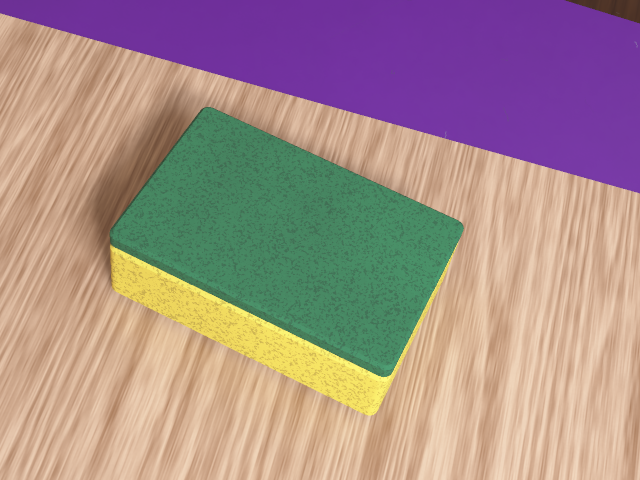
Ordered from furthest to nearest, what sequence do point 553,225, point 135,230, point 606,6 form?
point 606,6 > point 553,225 > point 135,230

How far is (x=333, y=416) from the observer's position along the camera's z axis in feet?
1.099

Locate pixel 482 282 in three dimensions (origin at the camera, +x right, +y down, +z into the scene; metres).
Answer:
(0.054, 0.014, 0.370)

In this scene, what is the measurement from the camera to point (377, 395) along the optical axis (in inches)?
12.75

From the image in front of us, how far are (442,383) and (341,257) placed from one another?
53mm

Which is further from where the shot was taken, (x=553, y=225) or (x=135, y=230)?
(x=553, y=225)

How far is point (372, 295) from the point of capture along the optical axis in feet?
1.062

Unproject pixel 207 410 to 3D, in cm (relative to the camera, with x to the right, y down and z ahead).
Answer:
(-3.3, 5.0, 33.1)

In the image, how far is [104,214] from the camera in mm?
366

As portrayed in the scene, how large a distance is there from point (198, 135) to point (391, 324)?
0.283 ft

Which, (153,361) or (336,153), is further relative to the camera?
(336,153)

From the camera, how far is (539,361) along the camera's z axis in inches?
14.00

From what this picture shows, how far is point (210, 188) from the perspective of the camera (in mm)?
338

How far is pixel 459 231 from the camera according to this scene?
341 mm

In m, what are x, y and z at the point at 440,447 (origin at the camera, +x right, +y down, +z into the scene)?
(0.036, 0.062, 0.334)

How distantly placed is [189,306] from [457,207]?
10.6cm

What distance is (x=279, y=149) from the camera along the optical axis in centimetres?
35.0

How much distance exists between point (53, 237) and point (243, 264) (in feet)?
0.236

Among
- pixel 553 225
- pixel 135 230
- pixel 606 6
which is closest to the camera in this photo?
pixel 135 230

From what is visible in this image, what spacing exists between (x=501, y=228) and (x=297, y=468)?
115 millimetres

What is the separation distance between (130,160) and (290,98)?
0.064m

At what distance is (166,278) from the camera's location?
1.074 feet
